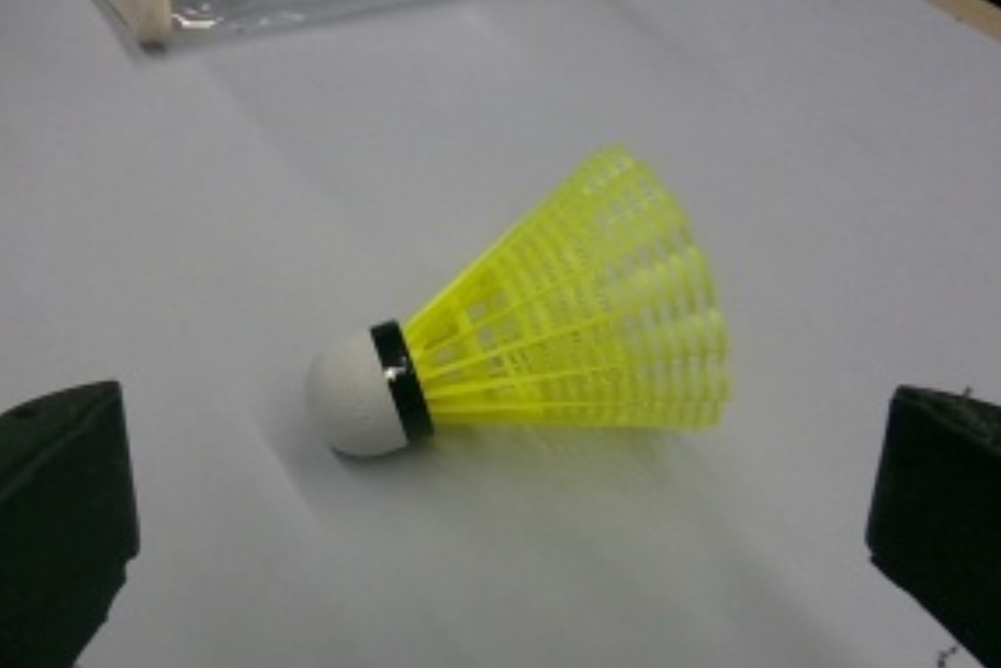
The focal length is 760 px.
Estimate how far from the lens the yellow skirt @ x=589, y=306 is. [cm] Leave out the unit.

14.2

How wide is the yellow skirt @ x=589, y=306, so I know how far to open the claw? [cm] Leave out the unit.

5.3

